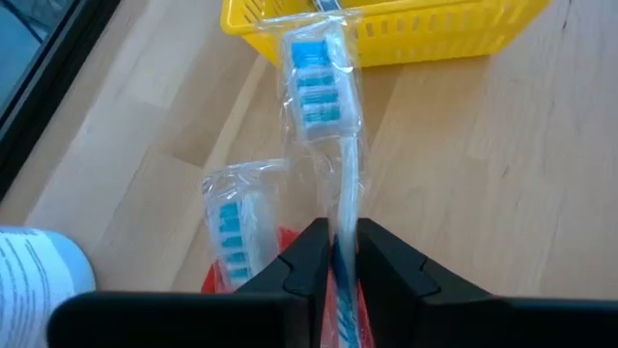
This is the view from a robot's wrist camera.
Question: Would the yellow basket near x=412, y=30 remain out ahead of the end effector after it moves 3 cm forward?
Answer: Yes

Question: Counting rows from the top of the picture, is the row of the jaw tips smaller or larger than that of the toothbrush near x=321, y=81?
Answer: Larger

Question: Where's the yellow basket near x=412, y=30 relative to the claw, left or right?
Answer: Right

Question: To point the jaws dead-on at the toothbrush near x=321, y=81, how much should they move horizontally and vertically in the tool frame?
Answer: 0.7 cm to the left / 4.9 cm up

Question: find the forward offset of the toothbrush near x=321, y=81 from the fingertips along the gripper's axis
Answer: 2.0 cm

